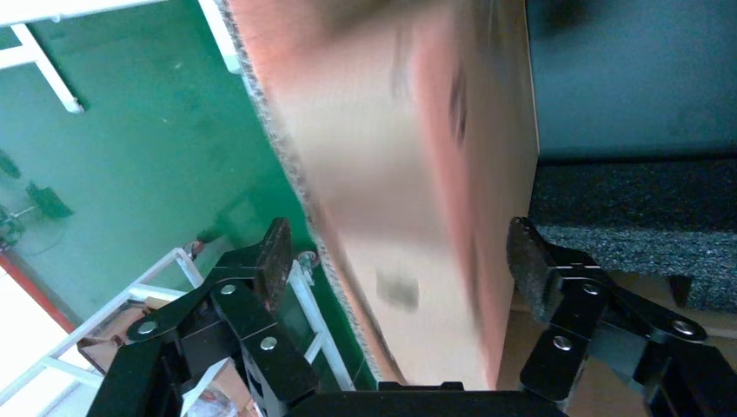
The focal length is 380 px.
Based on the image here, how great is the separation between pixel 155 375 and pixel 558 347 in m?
0.092

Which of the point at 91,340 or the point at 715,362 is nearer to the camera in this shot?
the point at 715,362

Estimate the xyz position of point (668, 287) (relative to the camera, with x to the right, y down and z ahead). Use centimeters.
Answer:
(23.5, 5.9, 29.4)

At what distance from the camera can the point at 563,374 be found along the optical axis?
8.0 centimetres

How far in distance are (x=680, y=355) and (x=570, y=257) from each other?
4.5 centimetres

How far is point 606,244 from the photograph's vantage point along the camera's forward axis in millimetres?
264

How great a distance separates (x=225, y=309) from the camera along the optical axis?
10.3 cm

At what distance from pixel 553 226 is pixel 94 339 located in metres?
1.661

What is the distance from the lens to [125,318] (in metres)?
1.456

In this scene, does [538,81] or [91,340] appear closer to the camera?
[538,81]

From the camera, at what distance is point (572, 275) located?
11.8cm

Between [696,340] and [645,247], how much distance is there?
0.195m

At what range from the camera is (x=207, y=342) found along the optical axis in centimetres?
10.4

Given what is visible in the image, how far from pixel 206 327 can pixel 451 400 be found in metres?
0.068

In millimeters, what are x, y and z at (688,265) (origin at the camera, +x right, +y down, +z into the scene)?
(213, 35, 250)

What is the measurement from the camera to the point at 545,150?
1.106 ft

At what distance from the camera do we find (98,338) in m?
1.385

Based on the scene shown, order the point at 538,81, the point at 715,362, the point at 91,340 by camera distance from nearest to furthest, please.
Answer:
1. the point at 715,362
2. the point at 538,81
3. the point at 91,340

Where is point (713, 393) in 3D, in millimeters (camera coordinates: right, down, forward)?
(71, 37, 78)

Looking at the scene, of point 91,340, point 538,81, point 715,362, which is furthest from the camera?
point 91,340

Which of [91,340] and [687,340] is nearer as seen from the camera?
[687,340]

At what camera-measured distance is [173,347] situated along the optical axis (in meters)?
0.097

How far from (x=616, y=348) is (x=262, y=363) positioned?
9.3cm
